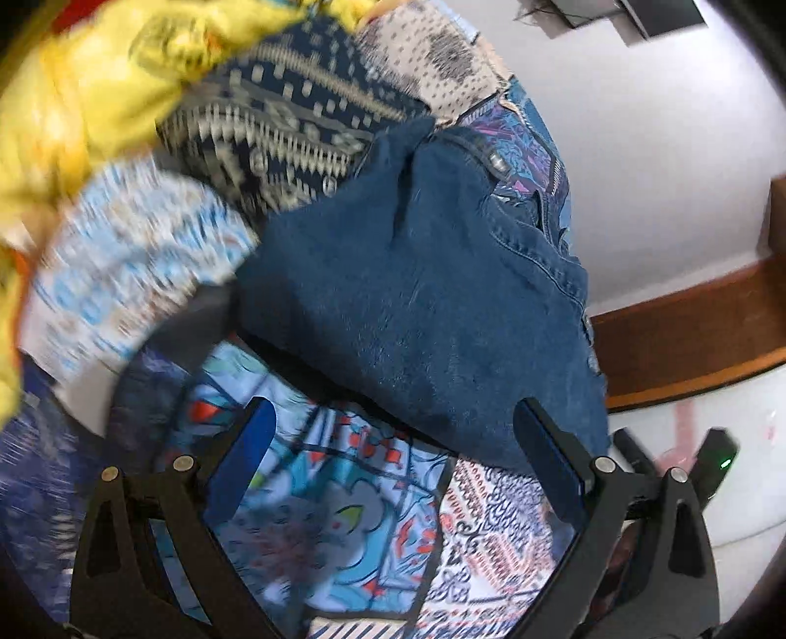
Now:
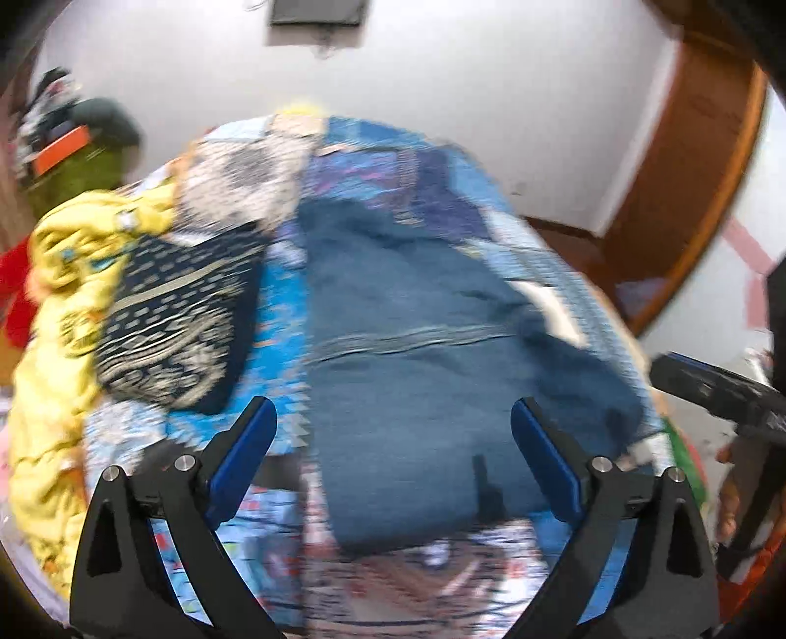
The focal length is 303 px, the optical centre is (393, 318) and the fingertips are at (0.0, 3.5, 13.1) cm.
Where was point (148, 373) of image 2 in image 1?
[280, 172]
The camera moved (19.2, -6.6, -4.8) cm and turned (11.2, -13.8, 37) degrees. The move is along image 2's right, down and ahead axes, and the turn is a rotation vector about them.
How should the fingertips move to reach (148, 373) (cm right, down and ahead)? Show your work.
In image 1: (280, 172)
Lens distortion: too large to triangulate
Estimated depth ≈ 23.0 cm
Right of the camera ≈ -25.0 cm
Down from the camera ≈ 5.6 cm
From the fingertips = (right, down, depth) - fingertips = (-25.0, 5.6, 23.0) - (0.0, 3.5, 13.1) = (-25.0, 2.1, 9.9) cm
Between the fingers? no
